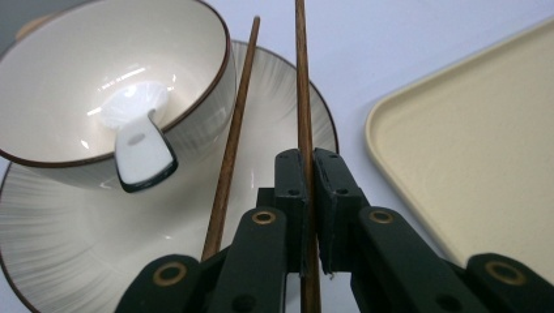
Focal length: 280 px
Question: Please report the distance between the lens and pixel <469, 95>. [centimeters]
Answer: Pixel <469, 95> sits about 19.4 cm away.

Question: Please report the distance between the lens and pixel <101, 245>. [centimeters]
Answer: Pixel <101, 245> sits about 15.5 cm away.

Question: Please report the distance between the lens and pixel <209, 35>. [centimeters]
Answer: Pixel <209, 35> sits about 15.5 cm away.

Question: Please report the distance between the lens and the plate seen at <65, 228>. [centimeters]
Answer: The plate seen at <65, 228> sits about 15.7 cm away.

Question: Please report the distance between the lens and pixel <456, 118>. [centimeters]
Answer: Pixel <456, 118> sits about 18.7 cm away.

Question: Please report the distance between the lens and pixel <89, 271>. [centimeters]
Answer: Pixel <89, 271> sits about 14.4 cm away.

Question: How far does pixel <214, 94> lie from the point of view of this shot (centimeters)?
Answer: Roughly 12.3 cm.

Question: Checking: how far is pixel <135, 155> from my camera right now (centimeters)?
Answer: Somewhere near 8.9 cm.

